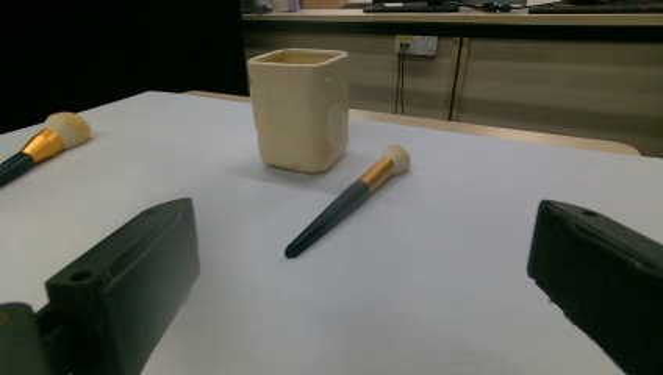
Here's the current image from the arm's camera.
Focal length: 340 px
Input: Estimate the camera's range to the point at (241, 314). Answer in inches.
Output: 8 inches.
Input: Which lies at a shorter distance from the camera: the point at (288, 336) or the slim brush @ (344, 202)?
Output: The point at (288, 336).
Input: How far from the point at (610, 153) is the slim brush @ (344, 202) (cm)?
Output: 30 centimetres.
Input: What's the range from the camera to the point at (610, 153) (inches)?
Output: 14 inches.
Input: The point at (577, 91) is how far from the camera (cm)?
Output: 127 centimetres.
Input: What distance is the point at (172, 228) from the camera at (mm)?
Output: 74 millimetres.
